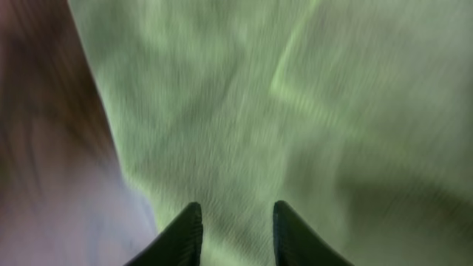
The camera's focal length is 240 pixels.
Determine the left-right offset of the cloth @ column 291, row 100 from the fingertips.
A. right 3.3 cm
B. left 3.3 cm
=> A.
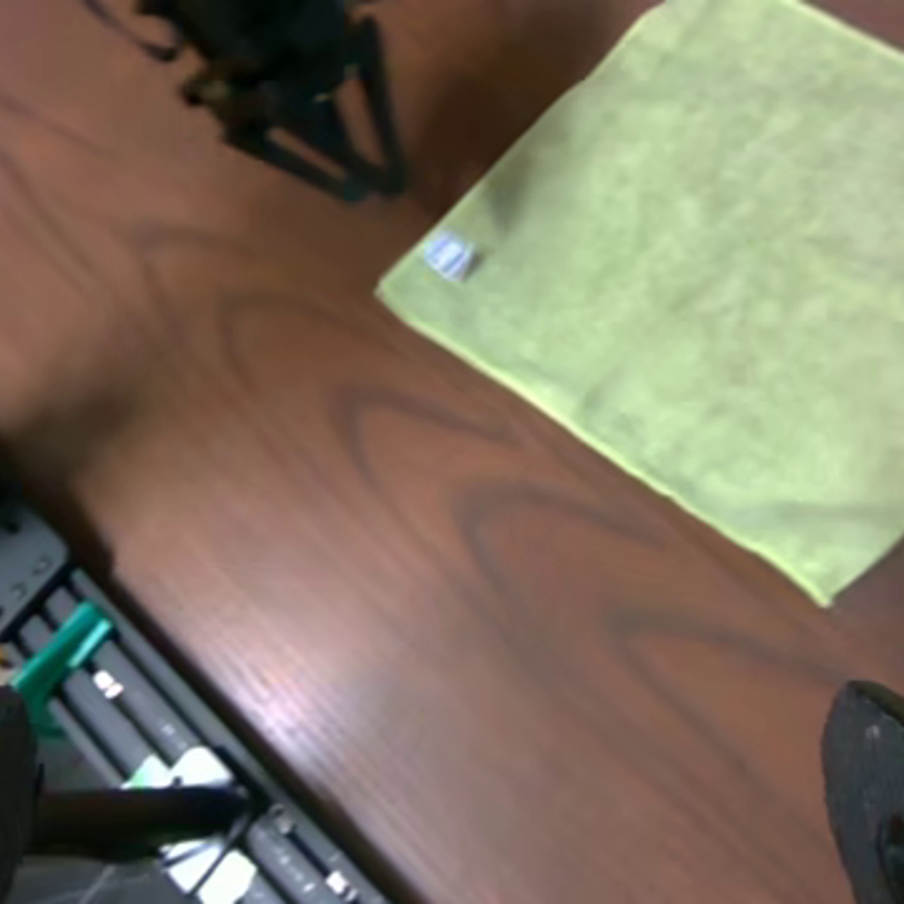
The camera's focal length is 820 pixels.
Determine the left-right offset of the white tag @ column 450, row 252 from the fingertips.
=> right 1.7 cm
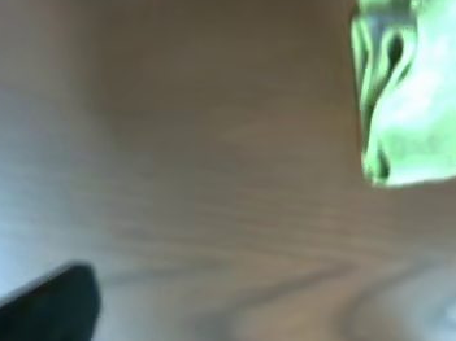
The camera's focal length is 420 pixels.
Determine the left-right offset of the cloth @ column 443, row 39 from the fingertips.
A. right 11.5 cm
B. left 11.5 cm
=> A.
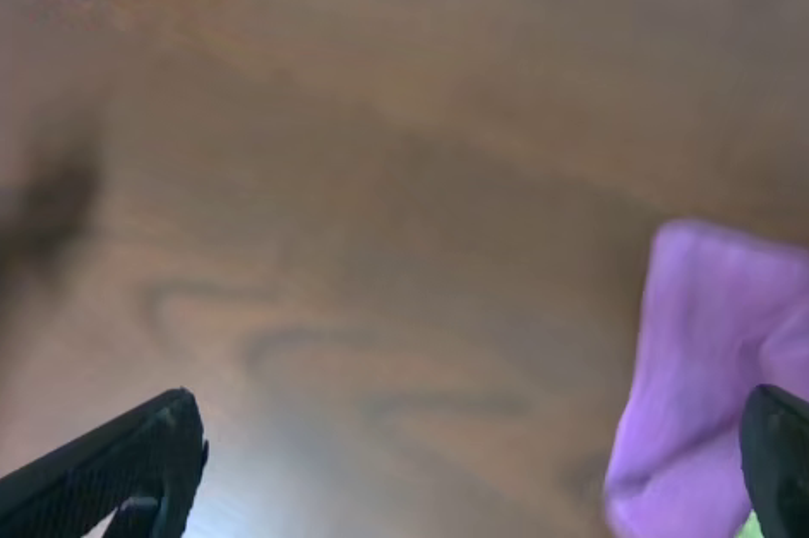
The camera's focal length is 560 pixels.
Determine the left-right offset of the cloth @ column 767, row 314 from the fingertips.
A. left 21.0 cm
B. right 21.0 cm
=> B.
